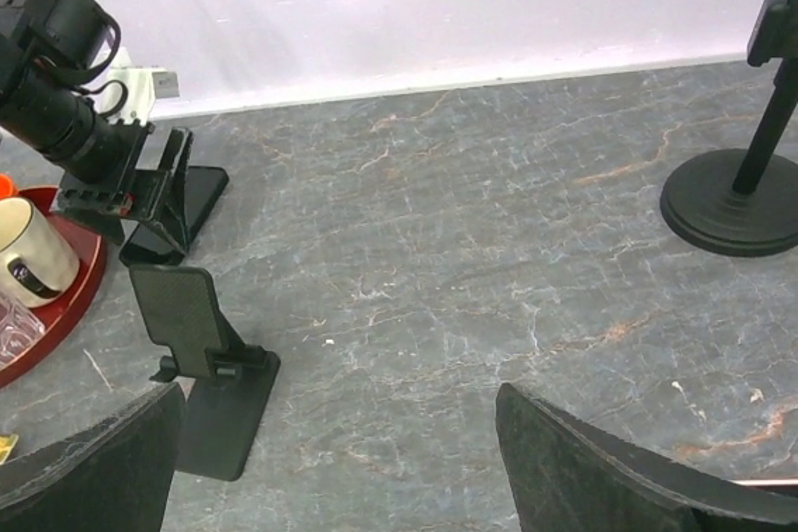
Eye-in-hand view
Where does the black phone stand located at <731, 200> sit laterally compared with the fingertips? Reply in plain English.
The lateral shift required before the jaws line up with the black phone stand located at <731, 200> is 12.5 inches right.
how far ahead of the gripper tips is the black phone stand located at <731, 200> along its axis
Reply in plain English.
In the pointing direction, the distance still to close between the jaws and the black phone stand located at <731, 200> is 11.0 inches.
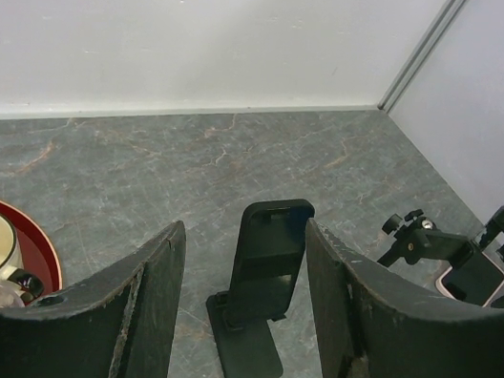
Where does the dark phone stand located at <241, 311> sit laterally compared with the fingertips? Reply in plain English.
The lateral shift required before the jaws line up with the dark phone stand located at <241, 311> is 0.3 inches left.
how far ahead of the gripper tips is the dark phone stand located at <241, 311> along its axis
Reply in plain English.
In the pointing direction, the distance still to close between the jaws and the dark phone stand located at <241, 311> is 2.7 inches.
